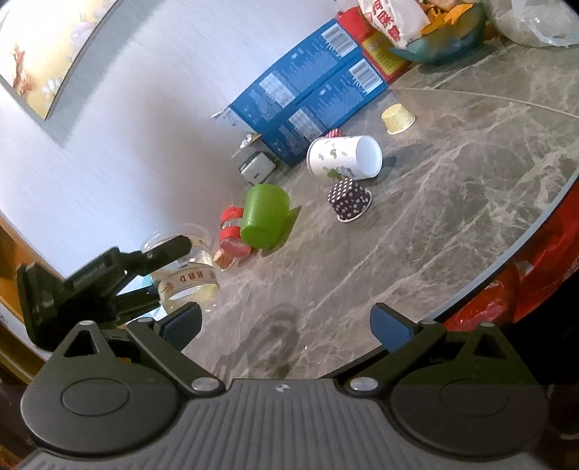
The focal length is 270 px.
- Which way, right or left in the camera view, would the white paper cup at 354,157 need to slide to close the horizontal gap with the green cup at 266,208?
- left
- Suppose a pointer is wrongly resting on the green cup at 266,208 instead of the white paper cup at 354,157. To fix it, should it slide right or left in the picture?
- right
